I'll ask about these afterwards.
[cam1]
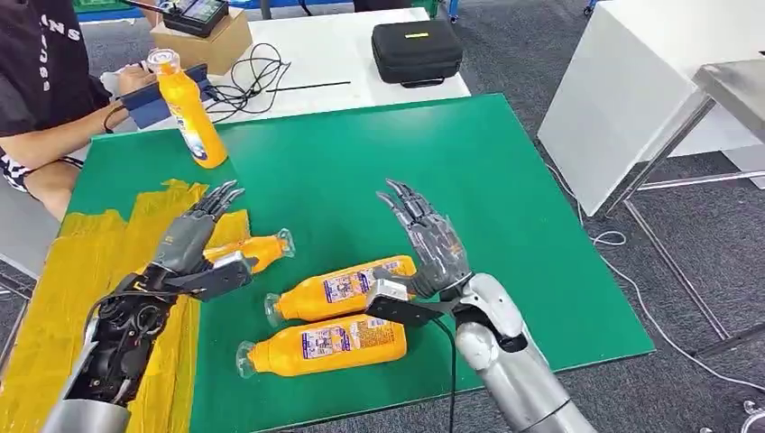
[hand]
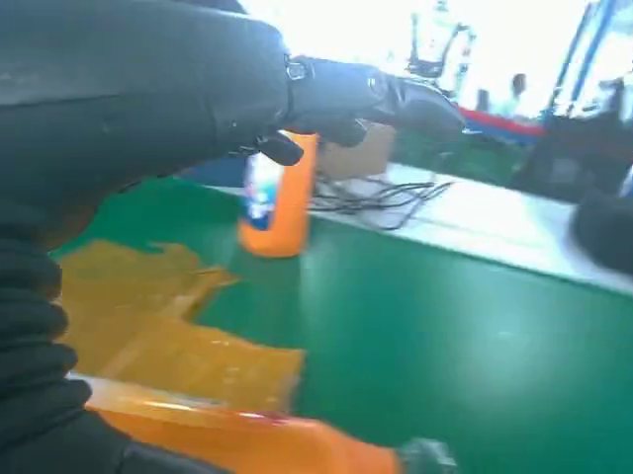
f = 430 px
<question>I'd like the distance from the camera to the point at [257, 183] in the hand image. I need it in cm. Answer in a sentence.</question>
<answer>In camera coordinates, the point at [257, 183] in the hand image has a depth of 51.0cm.</answer>
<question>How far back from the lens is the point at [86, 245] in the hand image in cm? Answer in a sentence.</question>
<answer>The point at [86, 245] in the hand image is at a depth of 50.3cm.</answer>
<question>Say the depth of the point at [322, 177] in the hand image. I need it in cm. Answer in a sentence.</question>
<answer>The distance from the camera to the point at [322, 177] in the hand image comes out to 89.6cm.</answer>
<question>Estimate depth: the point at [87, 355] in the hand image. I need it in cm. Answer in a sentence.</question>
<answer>From the lens, the point at [87, 355] in the hand image is about 33.0cm away.</answer>
